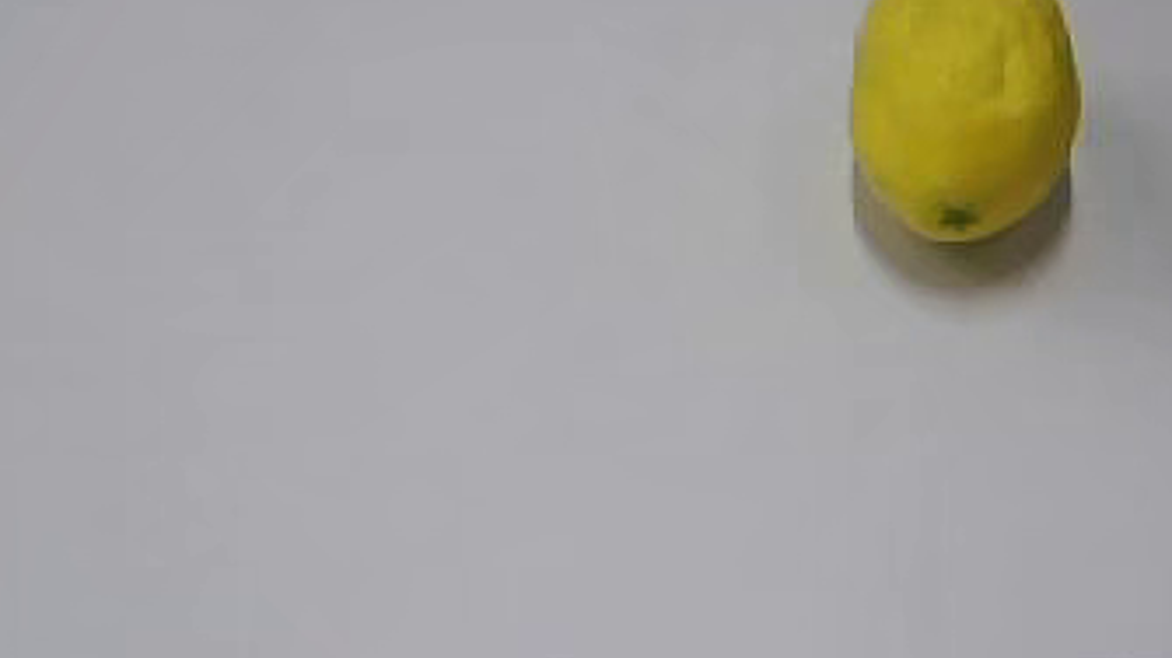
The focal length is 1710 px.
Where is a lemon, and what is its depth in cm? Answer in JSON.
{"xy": [963, 68], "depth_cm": 40.2}
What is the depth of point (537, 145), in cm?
46.6
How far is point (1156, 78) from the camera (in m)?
0.487
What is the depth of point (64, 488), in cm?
39.2
